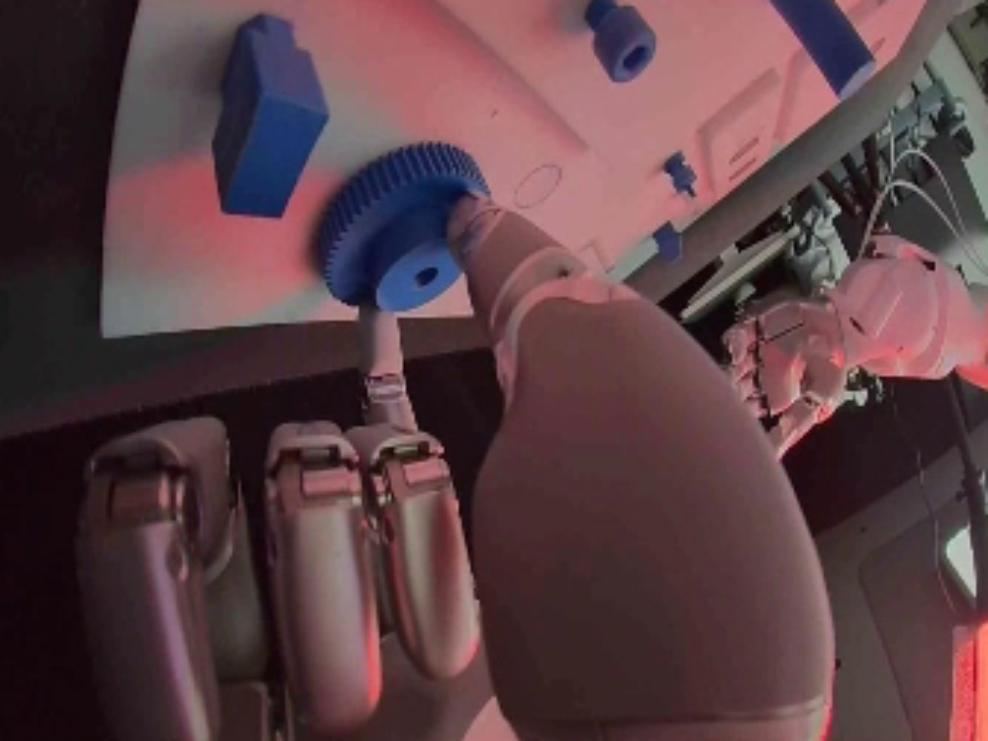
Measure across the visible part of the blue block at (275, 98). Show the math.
Real span ≈ 3.0 cm
Edges: (254, 215), (289, 24)
Span in the image = √((289 - 254)² + (215 - 24)²) = 194 px
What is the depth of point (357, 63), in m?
0.075
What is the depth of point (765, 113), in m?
0.180
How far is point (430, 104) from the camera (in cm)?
9.6
